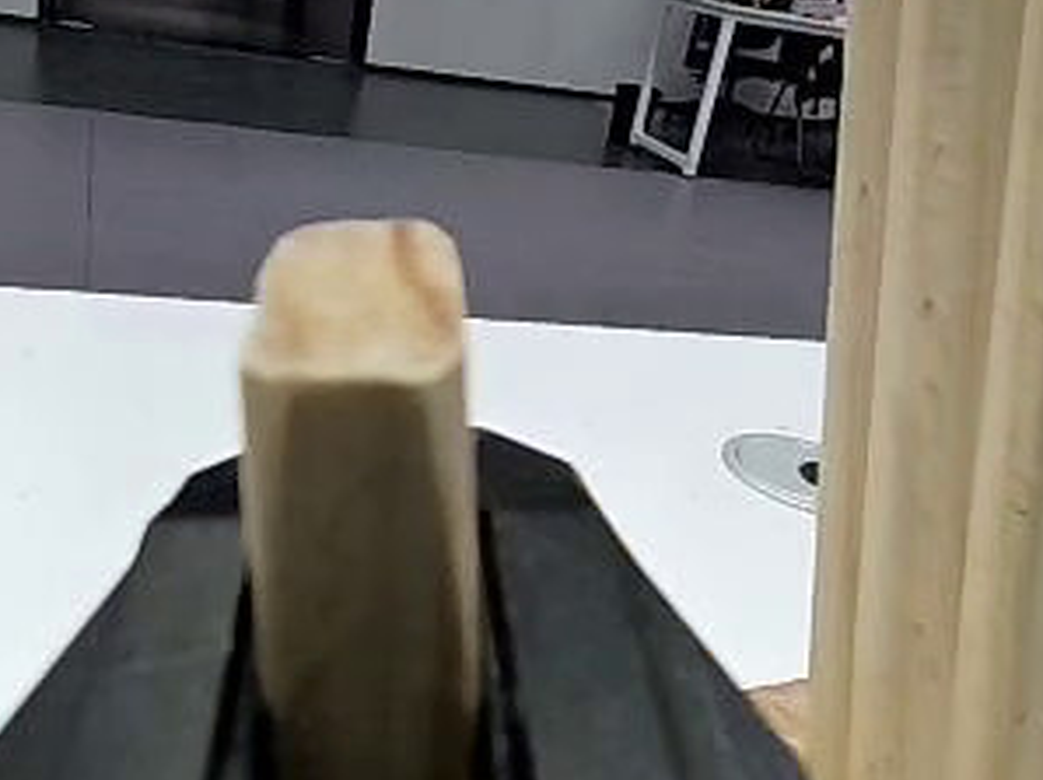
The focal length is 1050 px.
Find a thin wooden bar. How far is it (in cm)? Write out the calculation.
Position in the image: (362, 613)
Endpoints: (275, 735), (478, 726)
Apparent size = sqrt((478 - 275)^2 + (735 - 726)^2) = 203 px
Physical size ≈ 1.3 cm
Distance from the camera = focal length * physical size / apparent size = 1050 * 1.3 / 203 = 6.7 cm
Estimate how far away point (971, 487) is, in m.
0.13
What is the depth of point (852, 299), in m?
0.14
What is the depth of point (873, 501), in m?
0.14
